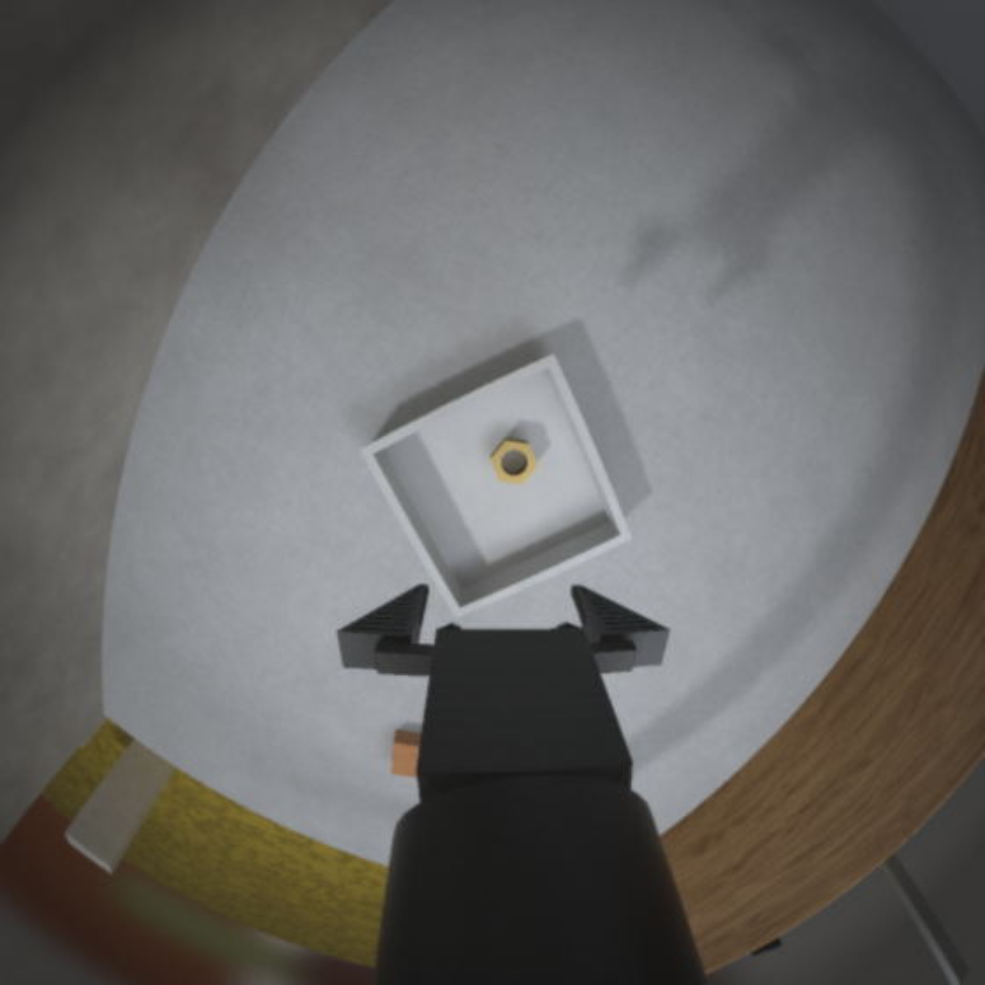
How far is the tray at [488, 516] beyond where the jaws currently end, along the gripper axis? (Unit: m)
0.178 m
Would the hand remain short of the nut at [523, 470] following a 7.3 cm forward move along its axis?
Yes
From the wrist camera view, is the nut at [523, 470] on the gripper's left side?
No
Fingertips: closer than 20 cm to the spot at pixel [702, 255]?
No
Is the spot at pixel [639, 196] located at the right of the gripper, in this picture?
Yes
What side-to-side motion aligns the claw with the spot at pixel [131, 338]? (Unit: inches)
Left: 12.2 in
